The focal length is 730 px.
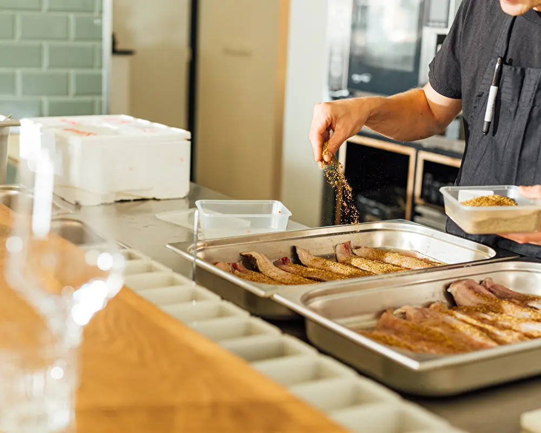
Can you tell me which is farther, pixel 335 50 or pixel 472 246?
pixel 335 50

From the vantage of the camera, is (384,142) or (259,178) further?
(259,178)

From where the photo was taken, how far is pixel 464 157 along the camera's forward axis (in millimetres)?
1880

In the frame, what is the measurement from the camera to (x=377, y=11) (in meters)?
3.64

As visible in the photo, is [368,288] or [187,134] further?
[187,134]

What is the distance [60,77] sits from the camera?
315 cm

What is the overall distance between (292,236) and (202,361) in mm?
701

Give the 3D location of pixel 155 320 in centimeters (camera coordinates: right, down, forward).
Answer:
(-16, 14, 100)

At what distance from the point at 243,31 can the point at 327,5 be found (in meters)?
1.22

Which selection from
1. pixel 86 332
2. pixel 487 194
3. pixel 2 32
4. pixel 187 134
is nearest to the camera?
pixel 86 332

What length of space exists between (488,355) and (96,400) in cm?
48

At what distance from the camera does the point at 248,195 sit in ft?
17.3

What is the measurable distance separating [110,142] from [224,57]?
3523 millimetres

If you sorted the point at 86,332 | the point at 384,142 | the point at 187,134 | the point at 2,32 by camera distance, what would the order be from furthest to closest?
the point at 384,142
the point at 2,32
the point at 187,134
the point at 86,332

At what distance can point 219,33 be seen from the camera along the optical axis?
5.34 meters

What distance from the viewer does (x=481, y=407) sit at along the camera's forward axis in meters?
0.90

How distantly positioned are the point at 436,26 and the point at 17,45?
1.82 meters

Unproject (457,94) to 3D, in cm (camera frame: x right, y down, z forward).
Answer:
(51, -33, 199)

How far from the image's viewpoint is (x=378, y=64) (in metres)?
3.63

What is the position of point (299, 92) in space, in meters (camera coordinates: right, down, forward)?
(0.17, -0.73, 4.33)

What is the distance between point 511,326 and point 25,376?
73 centimetres

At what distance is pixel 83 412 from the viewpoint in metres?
0.75

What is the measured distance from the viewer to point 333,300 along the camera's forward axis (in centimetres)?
115
